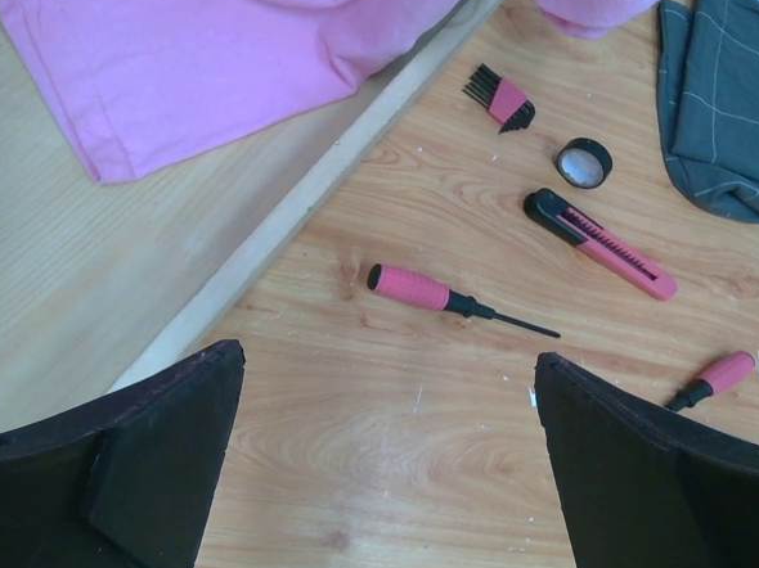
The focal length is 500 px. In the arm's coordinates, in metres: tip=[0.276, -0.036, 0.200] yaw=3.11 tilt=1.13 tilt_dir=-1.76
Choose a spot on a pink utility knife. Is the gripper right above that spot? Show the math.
Pink utility knife: at (551, 211)
Spot straight below the gripper: (295, 382)
Gap right in the image ≈ 0.187 m
Gap up in the image ≈ 0.139 m
Image right, in the arm's axes = (cos(yaw), sin(yaw)) = (cos(3.11), sin(3.11)) = (-1.000, 0.032)
Image up, in the arm's axes = (-sin(yaw), cos(yaw)) = (-0.032, -1.000)
Move = gap right · image right + gap up · image up = 0.187 · (-1.000, 0.032) + 0.139 · (-0.032, -1.000) = (-0.191, -0.133) m
Goal = tip + move = (0.276, -0.036) + (-0.191, -0.133) = (0.085, -0.169) m
Distance to move = √((-0.191)² + (-0.133)²) = 0.233 m
Lined up (within 0.02 m)? 0.233 ≥ 0.02, so no
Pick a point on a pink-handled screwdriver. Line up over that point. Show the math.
Pink-handled screwdriver: at (411, 288)
Spot straight below the gripper: (295, 382)
Gap right in the image ≈ 0.070 m
Gap up in the image ≈ 0.065 m
Image right, in the arm's axes = (cos(yaw), sin(yaw)) = (cos(3.11), sin(3.11)) = (-1.000, 0.032)
Image up, in the arm's axes = (-sin(yaw), cos(yaw)) = (-0.032, -1.000)
Move = gap right · image right + gap up · image up = 0.070 · (-1.000, 0.032) + 0.065 · (-0.032, -1.000) = (-0.072, -0.063) m
Goal = tip + move = (0.276, -0.036) + (-0.072, -0.063) = (0.204, -0.099) m
Distance to move = √((-0.072)² + (-0.063)²) = 0.096 m
Lined up already (within 0.02 m)? 0.096 ≥ 0.02, so no
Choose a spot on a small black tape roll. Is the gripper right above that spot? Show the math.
Small black tape roll: at (584, 161)
Spot straight below the gripper: (295, 382)
Gap right in the image ≈ 0.213 m
Gap up in the image ≈ 0.183 m
Image right, in the arm's axes = (cos(yaw), sin(yaw)) = (cos(3.11), sin(3.11)) = (-1.000, 0.032)
Image up, in the arm's axes = (-sin(yaw), cos(yaw)) = (-0.032, -1.000)
Move = gap right · image right + gap up · image up = 0.213 · (-1.000, 0.032) + 0.183 · (-0.032, -1.000) = (-0.219, -0.176) m
Goal = tip + move = (0.276, -0.036) + (-0.219, -0.176) = (0.057, -0.212) m
Distance to move = √((-0.219)² + (-0.176)²) = 0.281 m
Lined up (within 0.02 m)? 0.281 ≥ 0.02, so no
